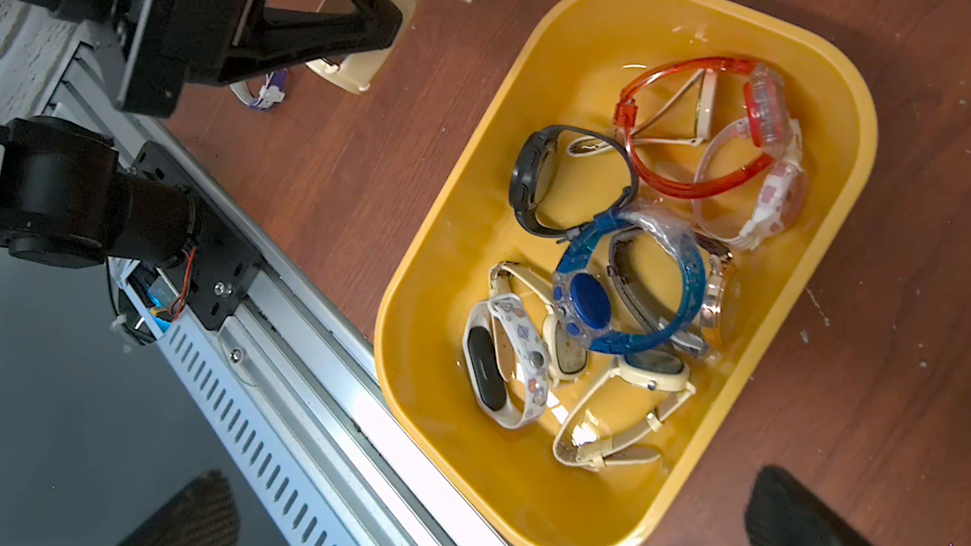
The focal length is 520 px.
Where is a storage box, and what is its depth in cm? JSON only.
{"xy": [578, 517], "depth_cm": 24.5}
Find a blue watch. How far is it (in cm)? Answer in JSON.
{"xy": [583, 301], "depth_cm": 27.3}
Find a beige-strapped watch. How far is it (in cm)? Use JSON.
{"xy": [651, 369], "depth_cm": 25.2}
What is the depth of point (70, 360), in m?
0.477
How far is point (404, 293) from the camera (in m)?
0.285
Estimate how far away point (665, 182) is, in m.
0.274
